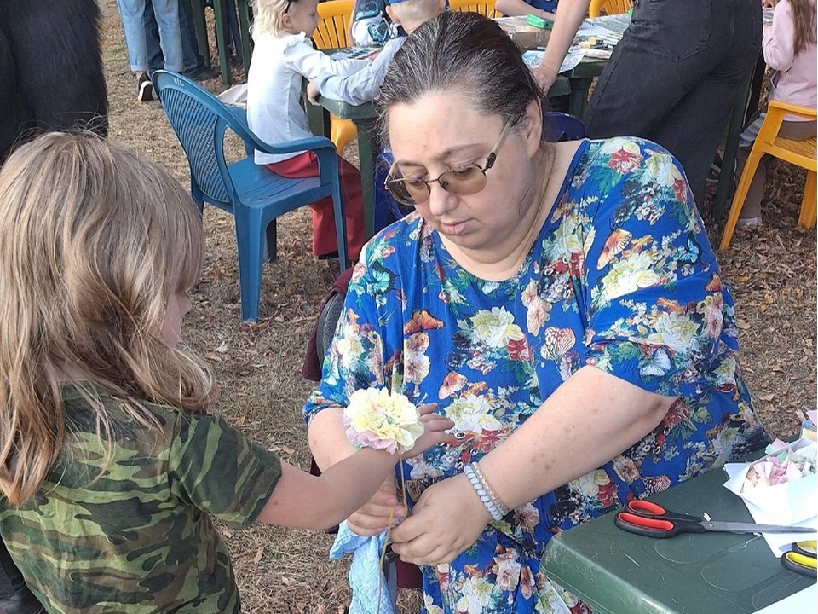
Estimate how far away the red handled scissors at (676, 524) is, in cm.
132.6
